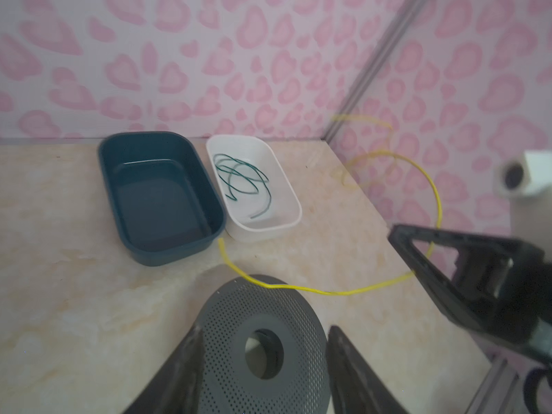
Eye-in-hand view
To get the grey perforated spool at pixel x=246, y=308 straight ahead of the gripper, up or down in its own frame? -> It's down in the gripper's frame.
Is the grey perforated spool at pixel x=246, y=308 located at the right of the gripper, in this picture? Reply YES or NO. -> NO
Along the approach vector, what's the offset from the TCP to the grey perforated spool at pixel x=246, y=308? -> 17.2 centimeters or so.
